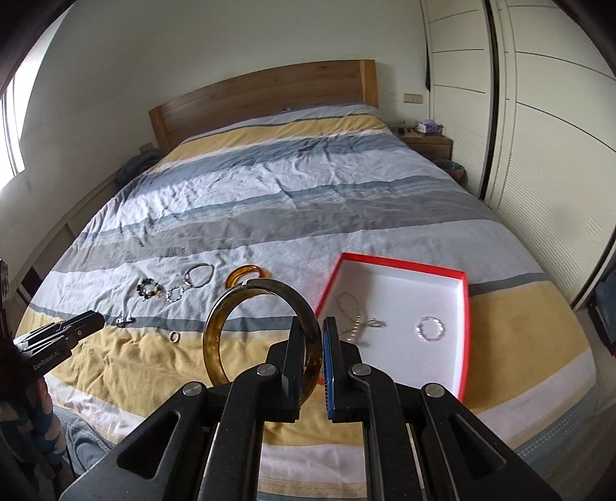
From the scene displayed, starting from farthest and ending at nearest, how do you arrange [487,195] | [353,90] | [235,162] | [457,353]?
[353,90] > [487,195] > [235,162] > [457,353]

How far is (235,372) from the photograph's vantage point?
288 millimetres

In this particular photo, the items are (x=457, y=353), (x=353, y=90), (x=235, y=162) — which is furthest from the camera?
(x=353, y=90)

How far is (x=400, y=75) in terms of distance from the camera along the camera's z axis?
1.360m

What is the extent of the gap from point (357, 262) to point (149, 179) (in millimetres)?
1441

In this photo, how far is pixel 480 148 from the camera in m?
1.089

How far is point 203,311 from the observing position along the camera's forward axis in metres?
0.381

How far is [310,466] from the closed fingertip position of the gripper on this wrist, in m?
0.193

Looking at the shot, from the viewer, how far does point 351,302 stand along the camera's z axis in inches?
13.98

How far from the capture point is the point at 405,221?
48.5 cm

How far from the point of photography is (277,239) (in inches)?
19.37

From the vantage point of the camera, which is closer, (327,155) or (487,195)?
(327,155)

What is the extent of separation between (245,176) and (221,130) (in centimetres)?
82.1

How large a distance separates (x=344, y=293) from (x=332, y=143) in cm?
93.2

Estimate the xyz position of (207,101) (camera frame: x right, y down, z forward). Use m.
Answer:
(-0.819, -1.248, 1.397)

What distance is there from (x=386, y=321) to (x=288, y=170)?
2.219 ft

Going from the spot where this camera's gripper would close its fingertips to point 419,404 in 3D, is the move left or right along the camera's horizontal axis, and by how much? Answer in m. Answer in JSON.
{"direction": "right", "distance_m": 0.032}

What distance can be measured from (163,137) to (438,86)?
2.292m

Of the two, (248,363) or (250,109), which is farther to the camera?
(250,109)

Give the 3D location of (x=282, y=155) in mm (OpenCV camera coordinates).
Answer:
(-135, -470, 969)

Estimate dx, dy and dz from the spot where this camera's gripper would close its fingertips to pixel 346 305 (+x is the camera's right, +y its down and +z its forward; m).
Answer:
(0.049, 0.028, 0.224)

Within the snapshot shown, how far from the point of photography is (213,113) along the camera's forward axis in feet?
4.814

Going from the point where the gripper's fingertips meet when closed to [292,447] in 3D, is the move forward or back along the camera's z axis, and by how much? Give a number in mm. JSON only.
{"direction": "forward", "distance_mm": 78}

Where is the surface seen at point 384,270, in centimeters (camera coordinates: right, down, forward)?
(11.6, 1.3, 37.3)

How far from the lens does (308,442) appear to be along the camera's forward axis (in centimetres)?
21.3

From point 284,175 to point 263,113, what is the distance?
3.723 ft

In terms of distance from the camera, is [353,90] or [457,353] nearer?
[457,353]
